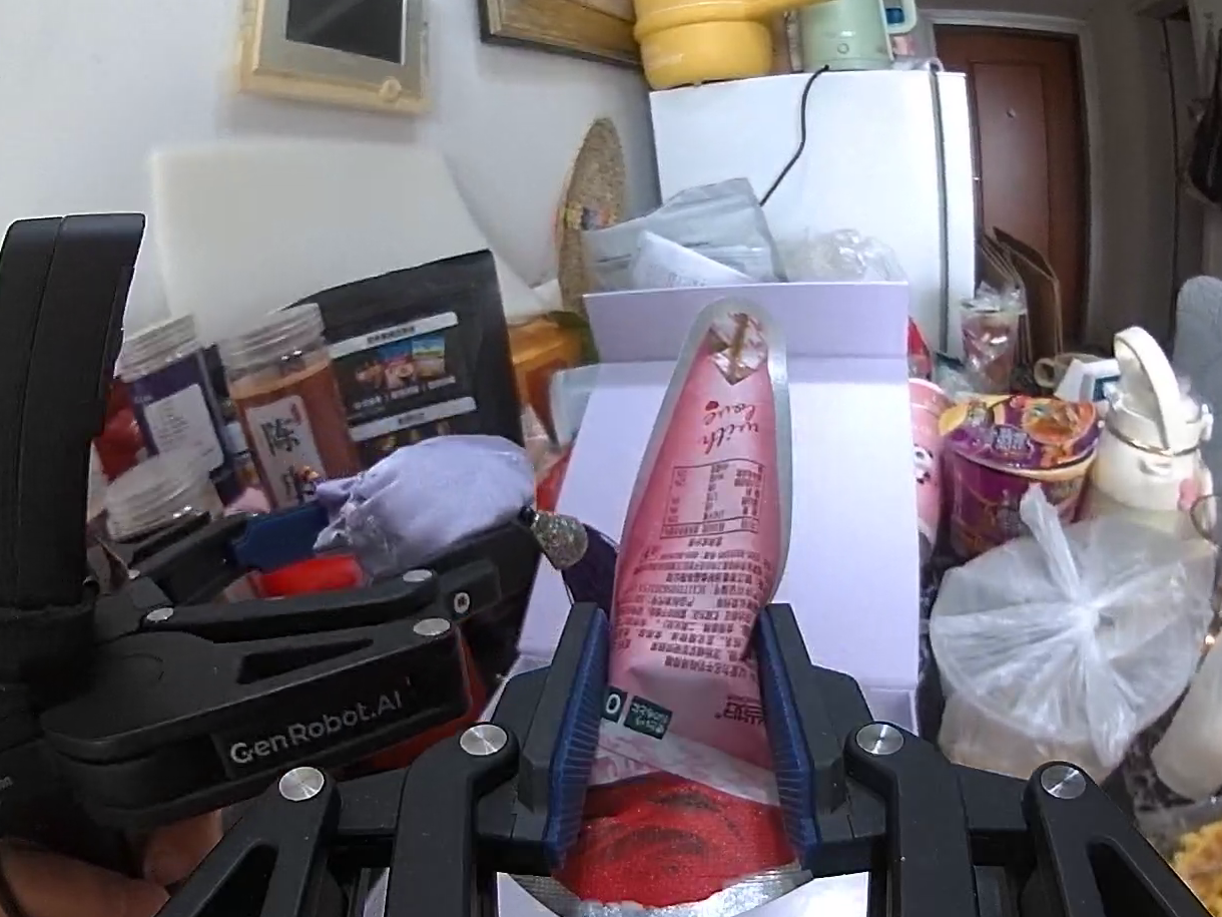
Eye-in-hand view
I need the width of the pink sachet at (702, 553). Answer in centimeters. 3.5 centimeters
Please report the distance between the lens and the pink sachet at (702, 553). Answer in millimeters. 127 millimeters
